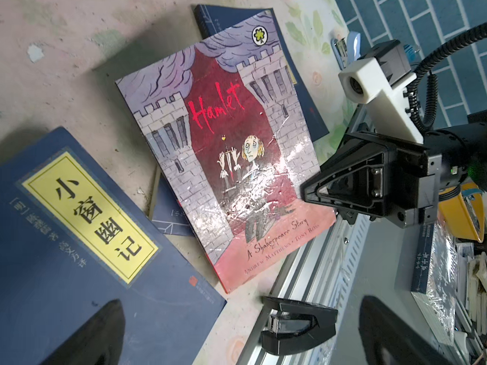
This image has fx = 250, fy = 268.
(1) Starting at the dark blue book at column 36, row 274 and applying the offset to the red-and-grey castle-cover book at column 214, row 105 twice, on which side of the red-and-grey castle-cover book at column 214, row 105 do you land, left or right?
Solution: right
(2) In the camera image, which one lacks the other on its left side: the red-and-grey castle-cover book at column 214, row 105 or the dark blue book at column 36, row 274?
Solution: the dark blue book
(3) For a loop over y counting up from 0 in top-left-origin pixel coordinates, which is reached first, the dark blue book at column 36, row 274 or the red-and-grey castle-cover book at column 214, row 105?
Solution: the red-and-grey castle-cover book
